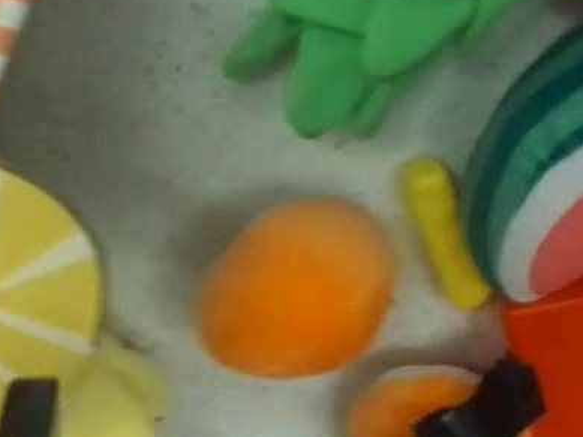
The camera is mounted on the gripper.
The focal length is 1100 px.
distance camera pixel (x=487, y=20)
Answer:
Maybe 26.9 cm.
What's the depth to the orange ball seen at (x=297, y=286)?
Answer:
30.0 cm or so.
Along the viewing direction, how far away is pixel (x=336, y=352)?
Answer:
It's about 31.4 cm away.
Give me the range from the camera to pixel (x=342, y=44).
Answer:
That's 27.9 cm.
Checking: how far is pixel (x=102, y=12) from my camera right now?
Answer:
Depth: 29.6 cm.
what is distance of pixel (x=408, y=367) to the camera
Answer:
I'd estimate 36.5 cm.
